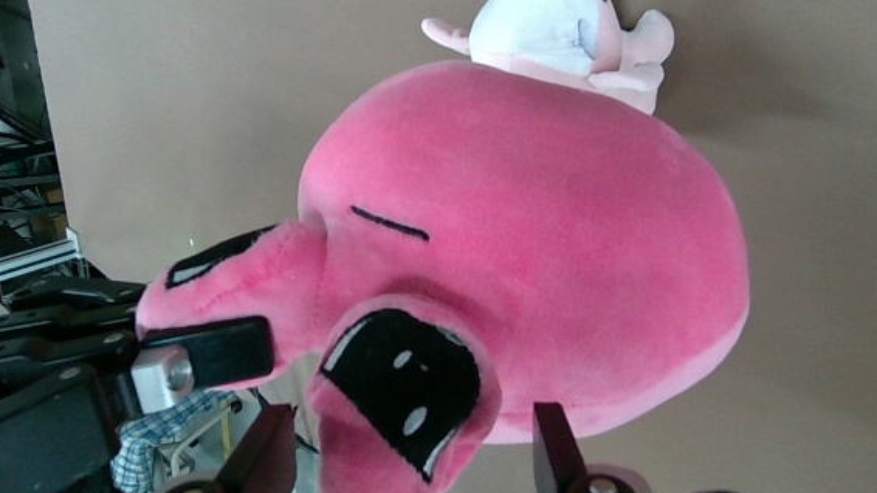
In the gripper's frame, the pink toy at 507,244's up/down displacement from the approach line is 51 millimeters up.
The side-to-side move that centers the gripper on the pink toy at 507,244 is 25 millimeters to the right.
